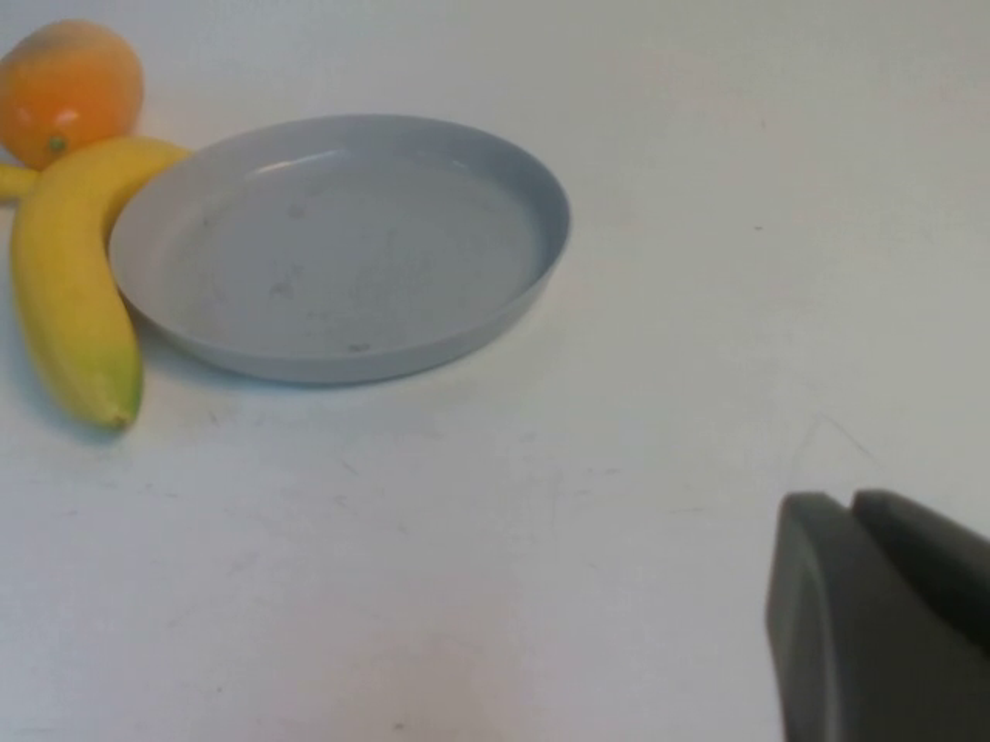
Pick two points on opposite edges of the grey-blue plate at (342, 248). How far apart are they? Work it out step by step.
True span ≈ 16.4 cm
Edges: (110, 249), (562, 249)
Span in the image = 562 − 110 = 452 px
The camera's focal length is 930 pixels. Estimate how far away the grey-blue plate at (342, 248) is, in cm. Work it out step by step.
Depth = focal length × true span ÷ span in the image = 930 × 16.4 ÷ 452 = 33.7 cm
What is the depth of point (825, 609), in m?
0.095
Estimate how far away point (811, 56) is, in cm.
51.8
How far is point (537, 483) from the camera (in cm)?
28.1
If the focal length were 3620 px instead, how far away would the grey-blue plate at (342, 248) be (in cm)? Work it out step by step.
Depth = focal length × true span ÷ span in the image = 3620 × 16.4 ÷ 452 = 131.3 cm
